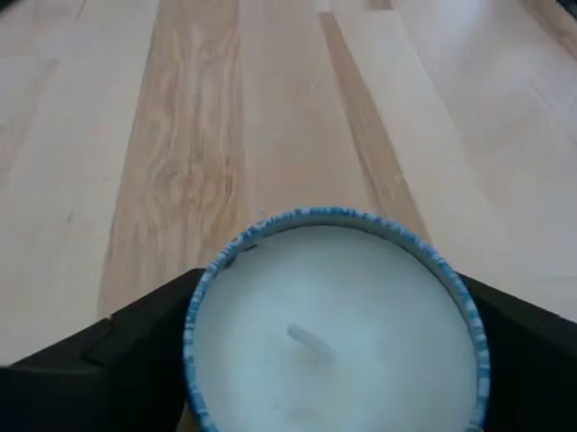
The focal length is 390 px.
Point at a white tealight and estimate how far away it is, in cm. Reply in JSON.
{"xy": [336, 351], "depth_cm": 8.5}
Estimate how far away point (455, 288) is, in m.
0.09
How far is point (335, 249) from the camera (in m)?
0.09
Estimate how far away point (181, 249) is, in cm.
14.0
